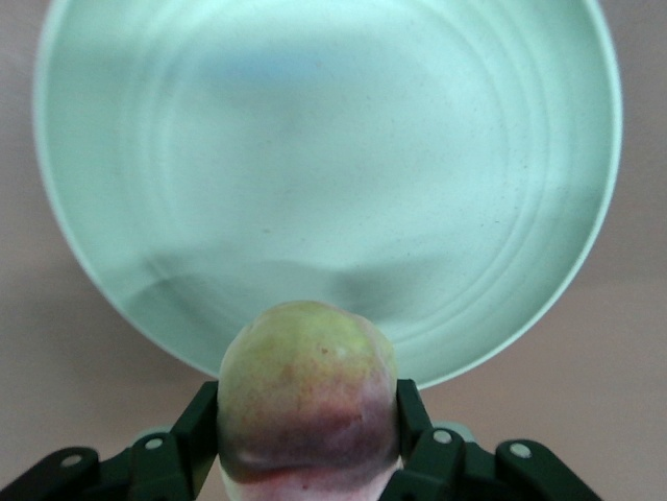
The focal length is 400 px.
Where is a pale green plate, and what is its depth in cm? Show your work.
Pixel: (399, 162)
Opposite edges: (49, 193), (611, 193)
Size in pixels = 611 − 49 = 562 px
Actual size ≈ 23.9 cm
Depth = focal length × actual size / size in pixels = 400 × 23.9 / 562 = 17.0 cm
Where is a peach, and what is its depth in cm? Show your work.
Pixel: (306, 386)
Opposite edges: (218, 400), (395, 400)
Size in pixels = 395 − 218 = 177 px
Actual size ≈ 6.1 cm
Depth = focal length × actual size / size in pixels = 400 × 6.1 / 177 = 13.8 cm
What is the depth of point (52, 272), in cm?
21.8
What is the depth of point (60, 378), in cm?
25.7
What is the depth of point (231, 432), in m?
0.131
